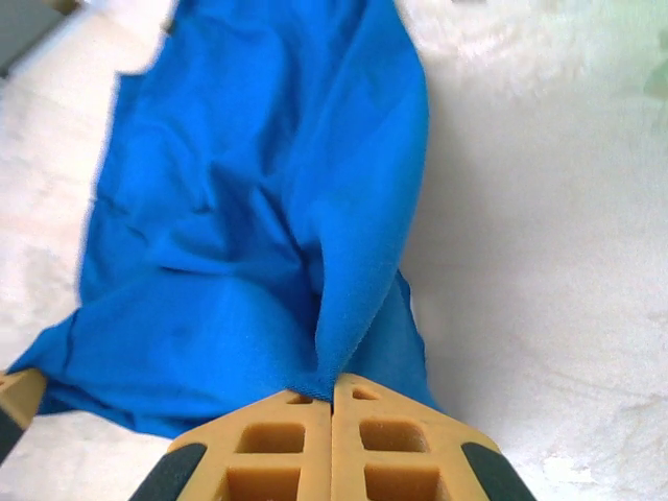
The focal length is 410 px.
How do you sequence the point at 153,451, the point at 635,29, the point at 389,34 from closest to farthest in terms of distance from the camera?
the point at 635,29, the point at 389,34, the point at 153,451

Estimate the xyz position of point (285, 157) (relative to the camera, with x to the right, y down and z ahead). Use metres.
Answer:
(-0.038, -0.075, 0.341)

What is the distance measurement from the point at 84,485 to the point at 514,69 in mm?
548

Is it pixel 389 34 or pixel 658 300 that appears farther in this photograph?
pixel 389 34

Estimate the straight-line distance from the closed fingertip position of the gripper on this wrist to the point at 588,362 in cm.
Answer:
18.8

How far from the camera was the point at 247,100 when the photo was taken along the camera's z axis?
36.5 cm

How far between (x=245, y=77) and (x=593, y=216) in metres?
0.301

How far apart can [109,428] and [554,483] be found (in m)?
0.407

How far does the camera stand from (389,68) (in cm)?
30.4

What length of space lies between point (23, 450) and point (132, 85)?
1.505ft

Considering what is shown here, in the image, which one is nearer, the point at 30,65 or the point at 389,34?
the point at 389,34

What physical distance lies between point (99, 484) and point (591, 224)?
0.492m

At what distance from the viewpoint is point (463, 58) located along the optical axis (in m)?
0.285

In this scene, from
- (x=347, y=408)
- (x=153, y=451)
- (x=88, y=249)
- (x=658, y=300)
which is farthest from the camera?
(x=88, y=249)

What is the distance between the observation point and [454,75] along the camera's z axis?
286 mm

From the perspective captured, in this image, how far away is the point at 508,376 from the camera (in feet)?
0.781

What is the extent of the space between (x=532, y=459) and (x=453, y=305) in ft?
0.310

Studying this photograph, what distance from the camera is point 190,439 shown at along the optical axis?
0.213ft

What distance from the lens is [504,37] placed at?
272 millimetres

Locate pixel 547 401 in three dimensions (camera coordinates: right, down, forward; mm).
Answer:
(120, 85, 226)

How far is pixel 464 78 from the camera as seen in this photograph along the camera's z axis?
0.926ft

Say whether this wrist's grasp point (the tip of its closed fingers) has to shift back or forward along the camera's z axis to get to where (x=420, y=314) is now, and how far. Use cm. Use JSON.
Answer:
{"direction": "forward", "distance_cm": 17.7}

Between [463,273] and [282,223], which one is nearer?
[463,273]

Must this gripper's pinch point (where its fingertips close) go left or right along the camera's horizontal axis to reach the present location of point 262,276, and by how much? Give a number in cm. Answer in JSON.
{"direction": "left", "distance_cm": 5.0}

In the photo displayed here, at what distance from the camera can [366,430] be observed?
7.1cm

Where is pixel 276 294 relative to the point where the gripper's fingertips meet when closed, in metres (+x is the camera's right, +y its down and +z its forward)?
(-0.038, -0.002, 0.187)

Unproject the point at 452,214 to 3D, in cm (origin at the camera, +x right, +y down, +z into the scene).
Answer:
(8.0, -2.2, 27.1)
